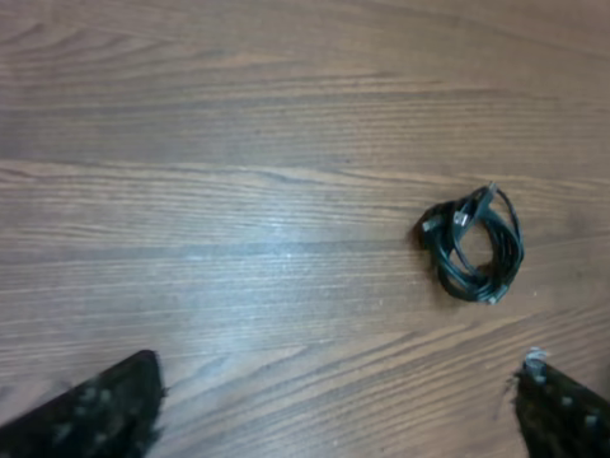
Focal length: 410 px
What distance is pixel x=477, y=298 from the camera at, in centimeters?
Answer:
38.3
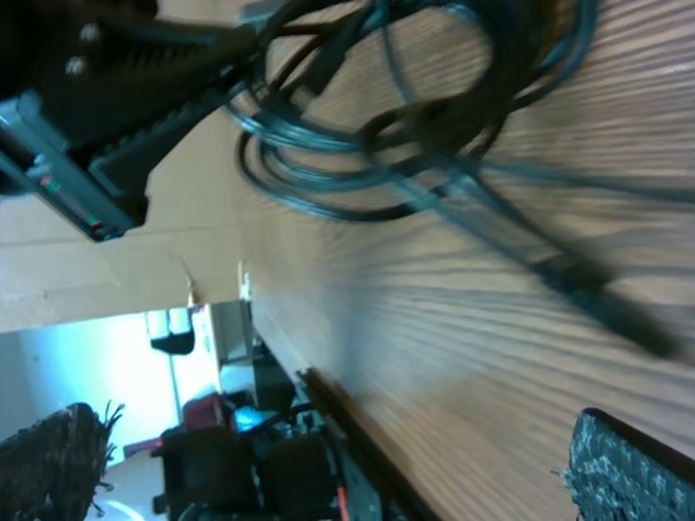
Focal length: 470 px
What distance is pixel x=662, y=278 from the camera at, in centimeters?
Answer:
14.8
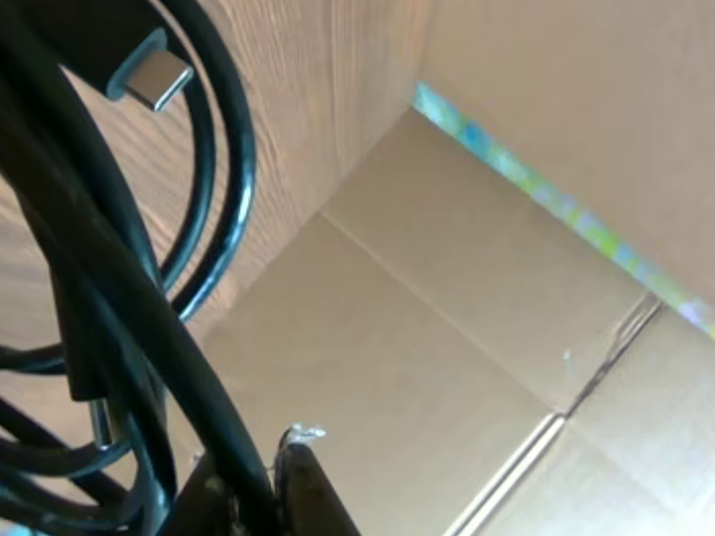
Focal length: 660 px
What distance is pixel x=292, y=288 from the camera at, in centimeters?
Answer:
96.5
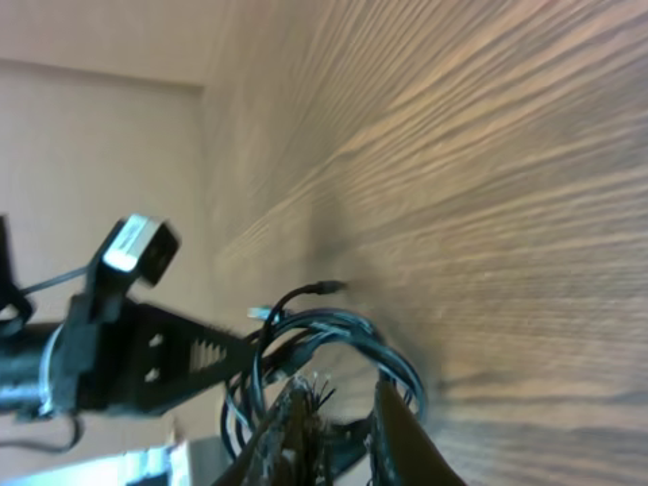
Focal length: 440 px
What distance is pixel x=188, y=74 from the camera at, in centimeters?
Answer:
93.0
